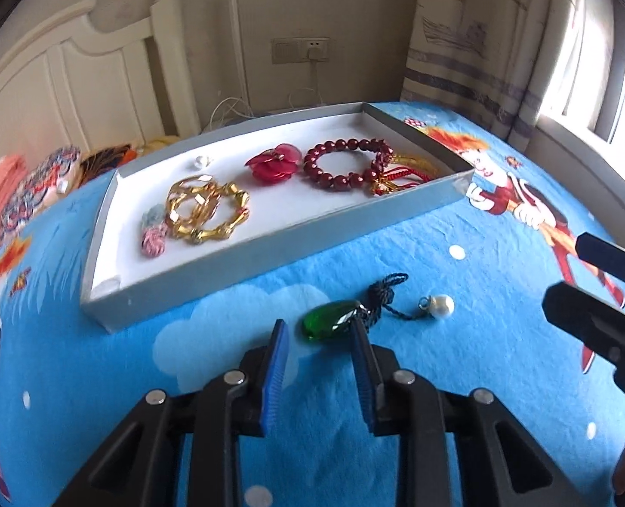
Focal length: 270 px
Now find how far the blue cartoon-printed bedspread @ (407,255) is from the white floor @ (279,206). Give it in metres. 0.096 m
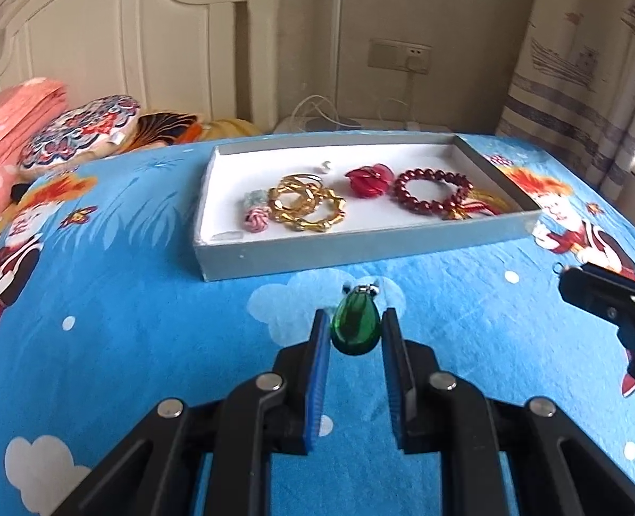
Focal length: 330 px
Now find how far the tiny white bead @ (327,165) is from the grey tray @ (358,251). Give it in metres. 0.140 m
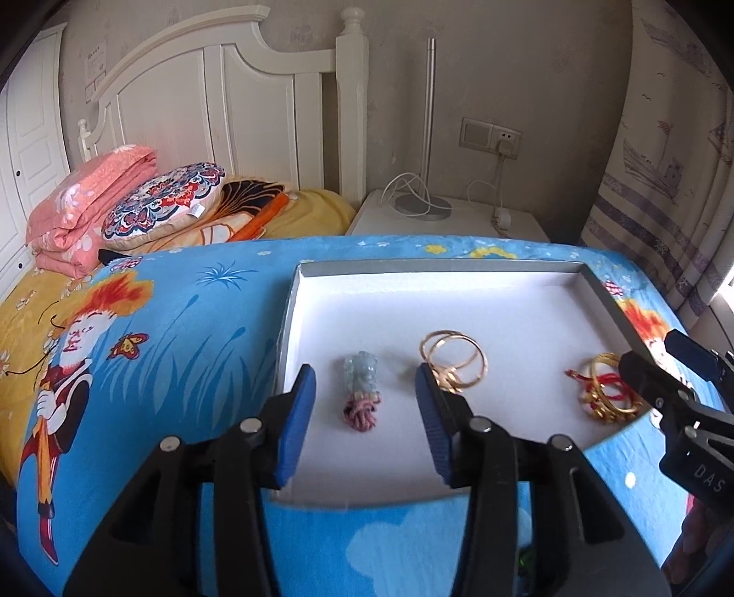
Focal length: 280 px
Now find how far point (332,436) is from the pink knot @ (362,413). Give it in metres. 0.023 m
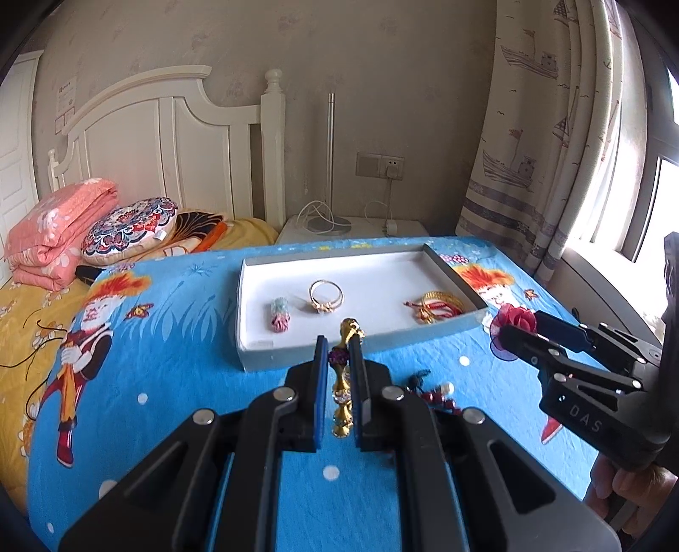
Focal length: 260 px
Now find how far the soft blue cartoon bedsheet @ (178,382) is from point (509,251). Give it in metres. 0.818 m
